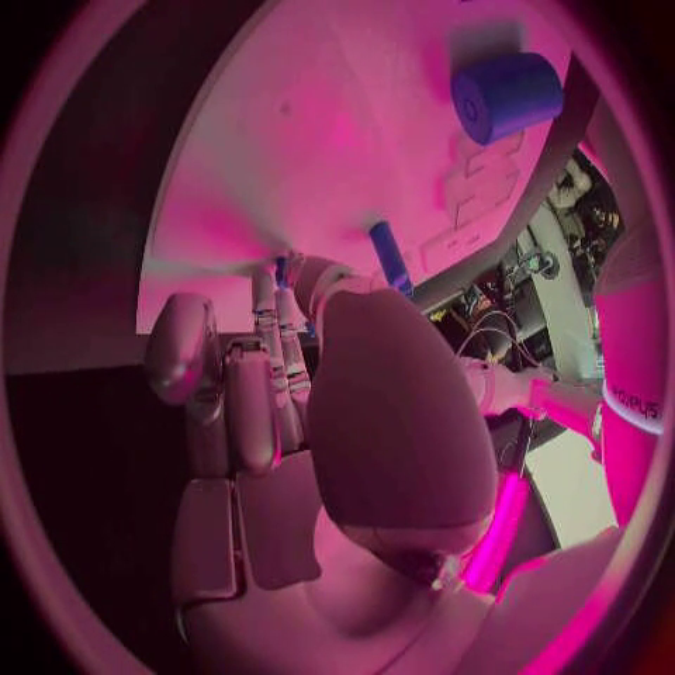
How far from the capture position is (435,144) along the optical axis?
8.5 centimetres

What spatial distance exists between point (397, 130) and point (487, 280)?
0.732 meters

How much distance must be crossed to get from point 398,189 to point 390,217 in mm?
26

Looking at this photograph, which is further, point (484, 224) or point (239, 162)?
point (484, 224)

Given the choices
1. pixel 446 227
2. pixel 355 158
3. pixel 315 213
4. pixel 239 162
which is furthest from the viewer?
pixel 446 227

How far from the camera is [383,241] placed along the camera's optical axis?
0.421ft

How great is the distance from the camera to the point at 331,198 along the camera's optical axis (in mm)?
106

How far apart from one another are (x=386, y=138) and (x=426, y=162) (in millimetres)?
40

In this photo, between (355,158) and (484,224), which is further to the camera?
(484,224)

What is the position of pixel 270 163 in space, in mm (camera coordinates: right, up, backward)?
(-29, 65, -72)

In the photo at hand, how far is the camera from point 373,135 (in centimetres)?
7.5

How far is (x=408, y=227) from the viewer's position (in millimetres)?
161

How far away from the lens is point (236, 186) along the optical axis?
0.073 metres

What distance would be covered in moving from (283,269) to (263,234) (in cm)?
2.3

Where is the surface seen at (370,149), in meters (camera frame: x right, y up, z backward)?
(0.020, 0.081, -0.083)

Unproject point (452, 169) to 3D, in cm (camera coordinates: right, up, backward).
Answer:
(9.1, 10.2, -10.6)

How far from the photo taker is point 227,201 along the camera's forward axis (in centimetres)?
7.8

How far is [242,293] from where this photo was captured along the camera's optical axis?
0.505 ft

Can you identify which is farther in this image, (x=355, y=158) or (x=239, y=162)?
(x=355, y=158)

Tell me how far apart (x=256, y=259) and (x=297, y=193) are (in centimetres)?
5.1

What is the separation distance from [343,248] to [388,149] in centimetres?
8.0

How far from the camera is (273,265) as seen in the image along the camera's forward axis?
0.140m

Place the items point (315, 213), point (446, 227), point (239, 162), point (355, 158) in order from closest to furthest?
1. point (239, 162)
2. point (355, 158)
3. point (315, 213)
4. point (446, 227)
